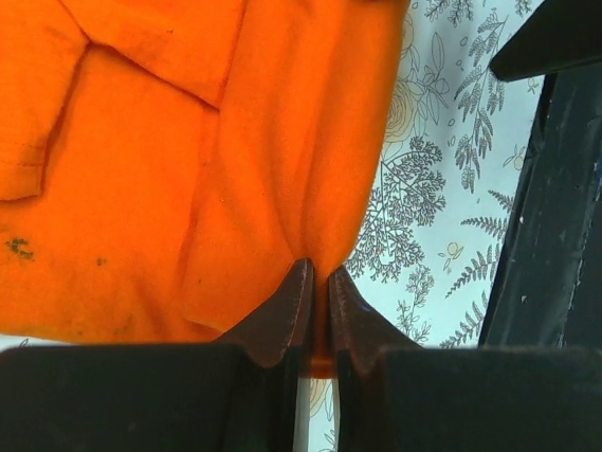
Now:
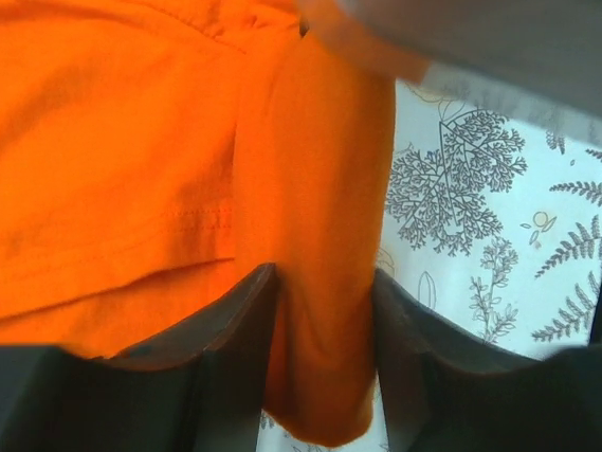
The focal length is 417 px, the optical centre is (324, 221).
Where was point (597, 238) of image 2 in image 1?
[489, 263]
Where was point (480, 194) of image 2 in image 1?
[410, 228]
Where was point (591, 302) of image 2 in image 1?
[482, 314]
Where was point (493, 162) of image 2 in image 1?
[421, 199]
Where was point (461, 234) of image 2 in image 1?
[393, 263]
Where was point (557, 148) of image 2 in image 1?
[468, 188]
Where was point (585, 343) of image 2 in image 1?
[475, 347]
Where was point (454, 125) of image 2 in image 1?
[392, 165]
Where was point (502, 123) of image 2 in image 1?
[429, 165]
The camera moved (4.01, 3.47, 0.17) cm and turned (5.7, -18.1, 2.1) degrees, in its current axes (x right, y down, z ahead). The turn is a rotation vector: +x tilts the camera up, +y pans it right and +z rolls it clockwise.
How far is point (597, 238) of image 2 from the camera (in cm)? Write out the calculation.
Match in image 1: (489, 263)
Lens distortion: small
Without the rotation = (489, 263) rotated by (-5.7, 18.1, -2.1) degrees = (678, 309)
Parallax in x = 678 - 597 = 81 px
Pixels from centre = 678 - 324 = 354 px
Depth = (focal length * move right - pixels from centre * move ahead) / parallax = (417 * 4.01 - 354 * 0.17) / 81 = (1672.17 - 60.18) / 81 = 1611.99 / 81 = 19.9 cm
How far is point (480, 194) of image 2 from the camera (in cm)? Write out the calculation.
Match in image 1: (410, 228)
Lens distortion: small
Without the rotation = (410, 228) rotated by (-5.7, 18.1, -2.1) degrees = (565, 267)
Parallax in x = 565 - 480 = 85 px
Pixels from centre = 565 - 324 = 241 px
Depth = (focal length * move right - pixels from centre * move ahead) / parallax = (417 * 4.01 - 241 * 0.17) / 85 = (1672.17 - 40.97) / 85 = 1631.2 / 85 = 19.2 cm
